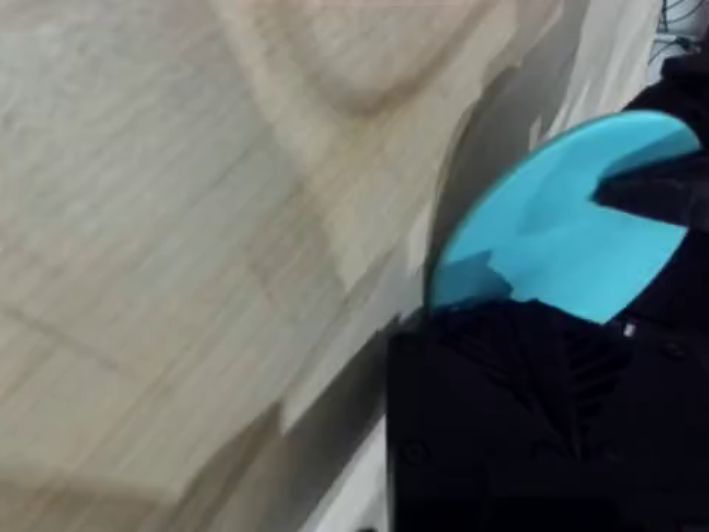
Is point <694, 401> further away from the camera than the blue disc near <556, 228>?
No.

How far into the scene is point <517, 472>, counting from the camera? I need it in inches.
4.5 inches.

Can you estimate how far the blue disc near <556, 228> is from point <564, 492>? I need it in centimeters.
9.8 centimeters.

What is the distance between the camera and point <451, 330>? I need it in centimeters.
16.7 centimeters.

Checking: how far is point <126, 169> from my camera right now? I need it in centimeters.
6.8 centimeters.

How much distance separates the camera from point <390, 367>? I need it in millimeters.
159 millimeters.

